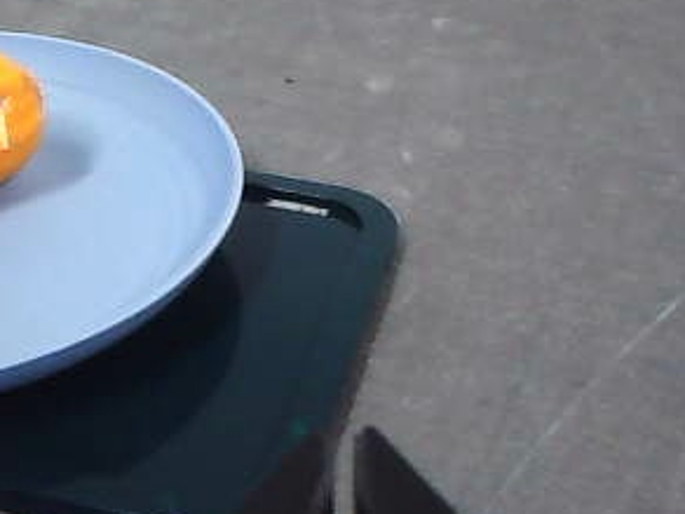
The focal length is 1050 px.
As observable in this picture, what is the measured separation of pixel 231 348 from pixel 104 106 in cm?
12.8

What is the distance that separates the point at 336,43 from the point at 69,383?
0.863ft

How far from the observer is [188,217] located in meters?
0.35

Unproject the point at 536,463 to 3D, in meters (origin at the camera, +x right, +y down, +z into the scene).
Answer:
(0.053, 0.056, 0.291)

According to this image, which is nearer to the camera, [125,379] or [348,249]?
[125,379]

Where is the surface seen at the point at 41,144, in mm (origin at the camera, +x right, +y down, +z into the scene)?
(-109, -41, 382)

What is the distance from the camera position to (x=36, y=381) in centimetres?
29.6

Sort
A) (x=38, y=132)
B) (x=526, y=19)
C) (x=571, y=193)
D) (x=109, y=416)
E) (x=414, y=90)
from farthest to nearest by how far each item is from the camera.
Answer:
(x=526, y=19)
(x=414, y=90)
(x=571, y=193)
(x=38, y=132)
(x=109, y=416)

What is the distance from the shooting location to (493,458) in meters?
0.29

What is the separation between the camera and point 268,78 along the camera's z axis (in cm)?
47.0

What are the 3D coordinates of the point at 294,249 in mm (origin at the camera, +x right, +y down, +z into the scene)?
(-16, -2, 359)

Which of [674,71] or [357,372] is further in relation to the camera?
[674,71]

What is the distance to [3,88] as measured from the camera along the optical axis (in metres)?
0.34

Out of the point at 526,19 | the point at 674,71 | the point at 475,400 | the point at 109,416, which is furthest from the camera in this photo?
the point at 526,19

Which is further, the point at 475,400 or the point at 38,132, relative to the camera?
the point at 38,132

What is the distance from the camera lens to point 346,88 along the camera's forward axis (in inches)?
18.50

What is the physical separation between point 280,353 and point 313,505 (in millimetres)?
215

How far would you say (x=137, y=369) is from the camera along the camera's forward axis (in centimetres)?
30.3

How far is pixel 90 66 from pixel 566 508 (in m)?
0.24

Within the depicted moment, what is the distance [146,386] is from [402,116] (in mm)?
198

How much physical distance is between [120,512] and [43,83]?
0.20 m

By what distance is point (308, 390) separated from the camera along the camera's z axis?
29.9cm

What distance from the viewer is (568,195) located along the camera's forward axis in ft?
1.34
